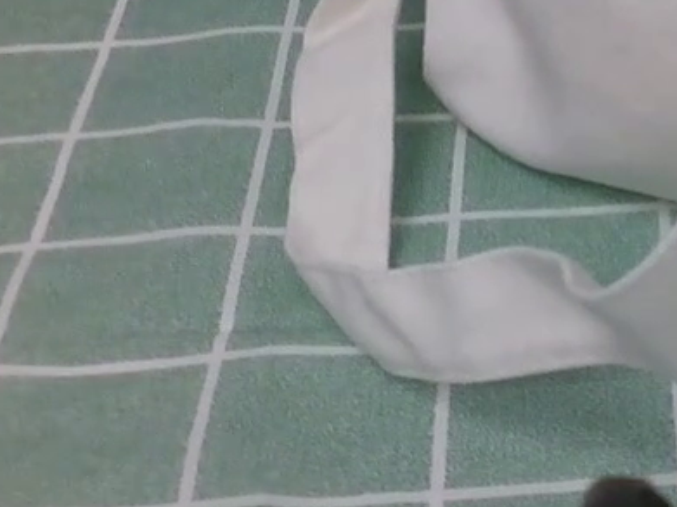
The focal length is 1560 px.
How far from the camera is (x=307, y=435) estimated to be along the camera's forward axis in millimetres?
311

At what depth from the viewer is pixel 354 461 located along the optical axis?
305mm

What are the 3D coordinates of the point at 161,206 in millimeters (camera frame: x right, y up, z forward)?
(-39, 11, 369)

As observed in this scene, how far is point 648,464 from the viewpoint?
0.291m

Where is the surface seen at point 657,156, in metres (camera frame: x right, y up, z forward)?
(0.066, 0.020, 0.321)

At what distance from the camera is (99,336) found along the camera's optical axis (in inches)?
13.42

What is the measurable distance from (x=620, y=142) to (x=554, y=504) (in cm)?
8.1

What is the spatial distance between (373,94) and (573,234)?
2.24 inches

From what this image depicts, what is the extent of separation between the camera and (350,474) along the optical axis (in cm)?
30.2

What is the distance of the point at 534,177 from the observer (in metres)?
0.355

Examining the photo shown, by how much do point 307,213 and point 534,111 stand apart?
5.4 centimetres

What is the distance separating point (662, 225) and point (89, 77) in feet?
0.513

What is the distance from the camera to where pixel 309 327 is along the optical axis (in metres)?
0.333

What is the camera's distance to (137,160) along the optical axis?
38.4 centimetres

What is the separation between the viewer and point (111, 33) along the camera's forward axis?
0.426 metres

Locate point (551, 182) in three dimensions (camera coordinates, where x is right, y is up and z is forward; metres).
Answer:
(0.048, 0.016, 0.353)
